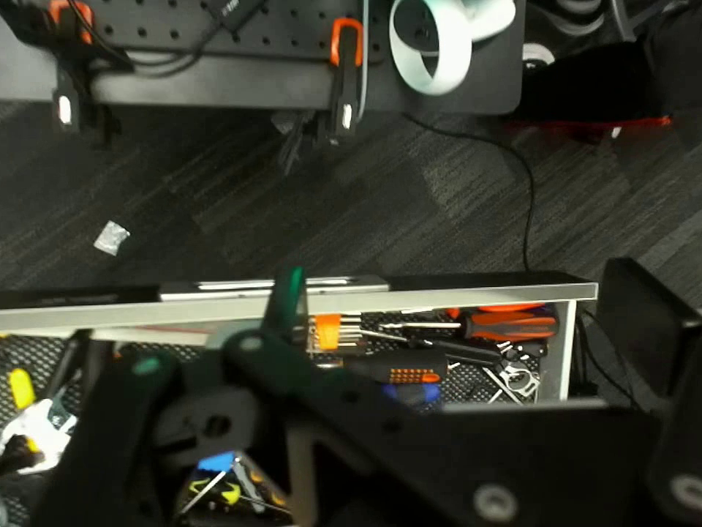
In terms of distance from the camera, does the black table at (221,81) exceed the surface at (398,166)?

No.

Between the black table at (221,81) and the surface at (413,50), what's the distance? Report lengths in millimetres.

183

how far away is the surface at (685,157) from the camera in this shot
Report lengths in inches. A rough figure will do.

62

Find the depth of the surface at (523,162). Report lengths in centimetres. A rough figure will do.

145

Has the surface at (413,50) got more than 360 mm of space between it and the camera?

Yes.

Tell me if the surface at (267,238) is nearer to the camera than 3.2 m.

Yes.

